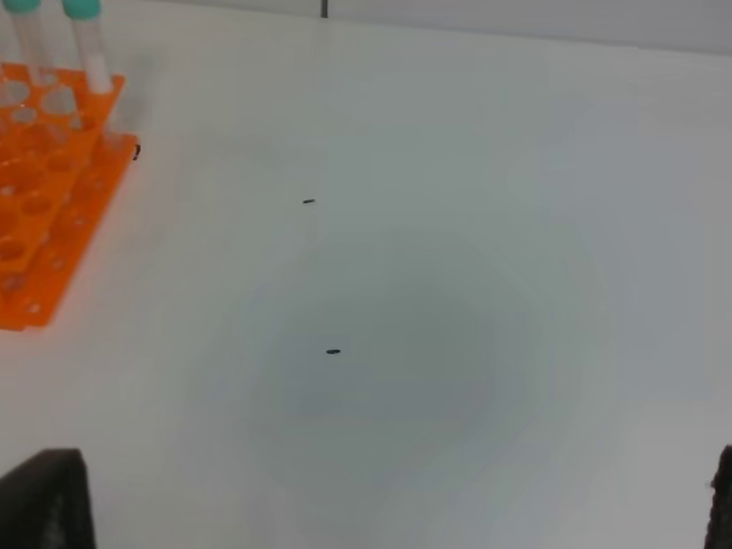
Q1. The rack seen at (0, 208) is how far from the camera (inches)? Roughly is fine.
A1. Approximately 17 inches

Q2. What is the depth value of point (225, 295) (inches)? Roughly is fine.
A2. Approximately 19 inches

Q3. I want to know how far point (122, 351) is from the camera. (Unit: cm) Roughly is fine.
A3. Approximately 46 centimetres

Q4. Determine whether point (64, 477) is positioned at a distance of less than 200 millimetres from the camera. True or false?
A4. True

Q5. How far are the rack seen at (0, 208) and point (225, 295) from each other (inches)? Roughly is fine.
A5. Approximately 5 inches

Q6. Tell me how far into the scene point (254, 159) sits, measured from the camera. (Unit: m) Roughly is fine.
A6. Approximately 0.56 metres

